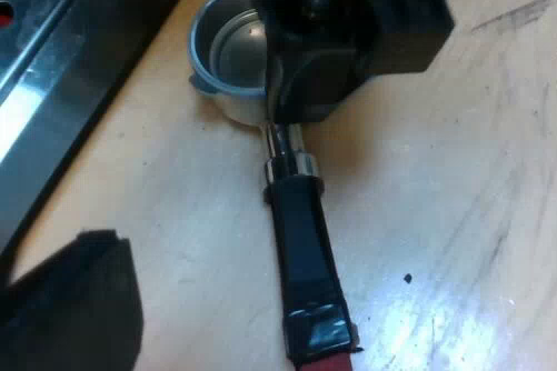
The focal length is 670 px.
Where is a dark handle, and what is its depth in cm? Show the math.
Position in the image: (317, 321)
Edge pixels: (281, 273), (333, 264)
Size in pixels = sqrt((333 - 281)**2 + (273 - 264)**2) = 53 px
Physical size ~ 2.1 cm
Distance from the camera = focal length * physical size / size in pixels = 670 * 2.1 / 53 = 26.5 cm
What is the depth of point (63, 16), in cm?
26.9
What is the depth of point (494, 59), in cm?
32.7
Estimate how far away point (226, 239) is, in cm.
29.2
